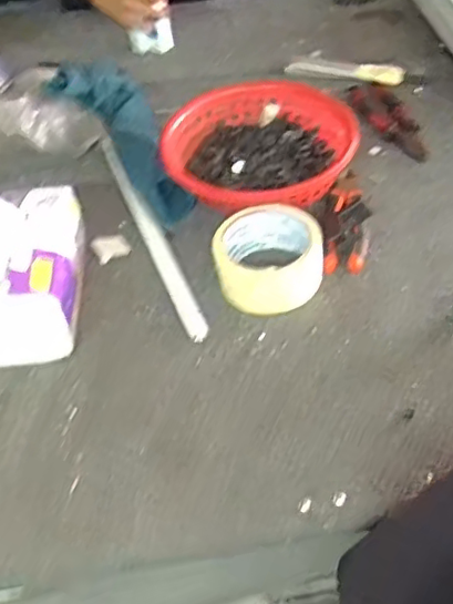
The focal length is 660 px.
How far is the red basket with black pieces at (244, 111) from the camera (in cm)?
69.1
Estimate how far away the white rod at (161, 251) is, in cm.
67.3
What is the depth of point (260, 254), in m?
0.590
